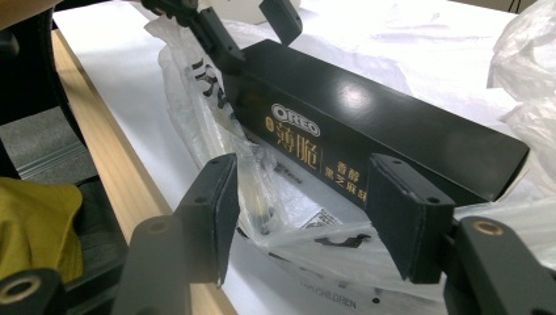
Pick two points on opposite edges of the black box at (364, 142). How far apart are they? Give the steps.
Real size ≈ 6.9 cm
Opposite edges: (343, 194), (387, 87)
Size in the image = √((387 - 343)² + (194 - 87)²) = 116 px
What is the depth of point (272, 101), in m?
0.189
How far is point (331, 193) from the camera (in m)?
0.186
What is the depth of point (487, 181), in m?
0.100
